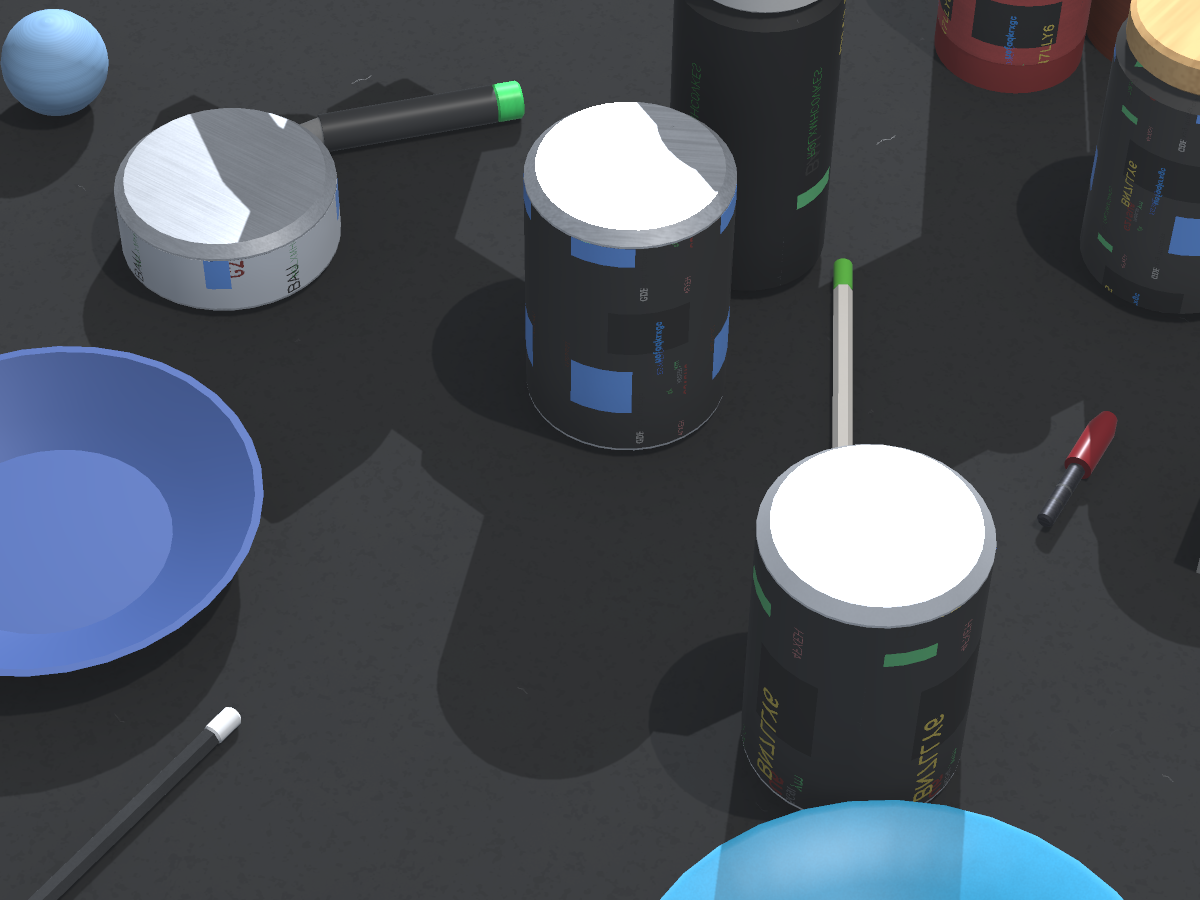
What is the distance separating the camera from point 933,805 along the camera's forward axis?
922mm

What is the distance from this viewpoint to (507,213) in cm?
113.6

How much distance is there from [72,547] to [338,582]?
0.095 meters

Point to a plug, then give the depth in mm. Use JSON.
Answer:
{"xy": [1079, 464], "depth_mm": 1038}

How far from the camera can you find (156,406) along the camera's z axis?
104.2cm

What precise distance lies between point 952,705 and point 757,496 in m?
0.153

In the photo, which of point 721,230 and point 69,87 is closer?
point 721,230

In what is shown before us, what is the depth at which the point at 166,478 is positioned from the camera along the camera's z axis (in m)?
1.032

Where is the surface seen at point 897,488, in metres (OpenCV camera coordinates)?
(0.092, 0.012, 0.893)

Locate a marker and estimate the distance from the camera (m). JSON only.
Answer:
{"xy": [418, 116], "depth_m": 1.155}

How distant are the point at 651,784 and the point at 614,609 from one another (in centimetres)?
7.5

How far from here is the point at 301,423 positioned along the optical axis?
105.9cm

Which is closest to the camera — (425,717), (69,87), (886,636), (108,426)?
(886,636)

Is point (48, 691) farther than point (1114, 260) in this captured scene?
No

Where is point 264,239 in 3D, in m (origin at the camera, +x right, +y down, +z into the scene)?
(-0.125, -0.079, 1.075)

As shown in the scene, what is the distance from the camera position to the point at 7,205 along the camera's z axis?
1.136 metres

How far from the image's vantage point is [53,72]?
114.2 centimetres

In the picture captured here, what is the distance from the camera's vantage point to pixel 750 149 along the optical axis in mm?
1046
